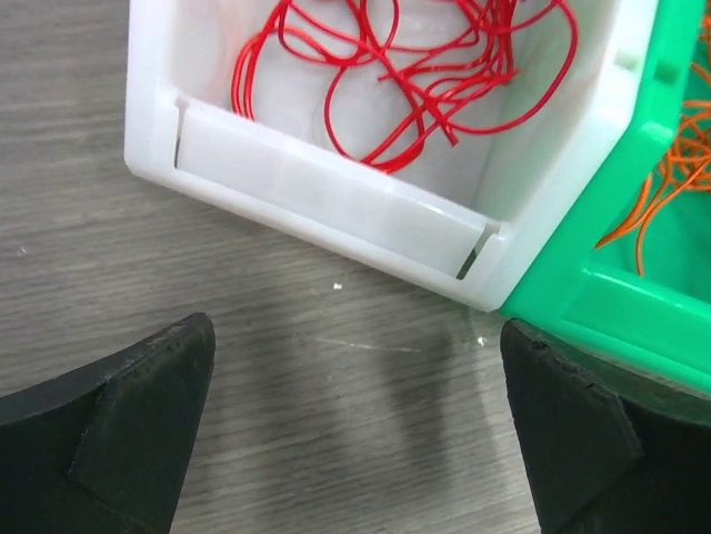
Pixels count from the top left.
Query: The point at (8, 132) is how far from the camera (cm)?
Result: 17.0 cm.
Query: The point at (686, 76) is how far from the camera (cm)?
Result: 11.3 cm.
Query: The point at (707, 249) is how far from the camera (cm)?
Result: 19.1 cm.
